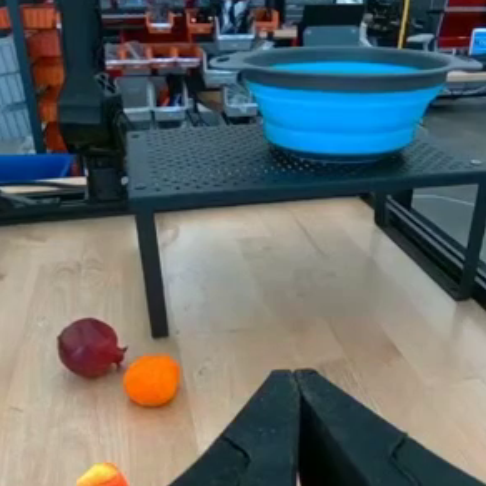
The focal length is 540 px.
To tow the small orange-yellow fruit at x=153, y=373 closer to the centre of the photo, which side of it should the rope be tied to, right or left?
right
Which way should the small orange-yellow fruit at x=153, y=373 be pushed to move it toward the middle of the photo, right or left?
right
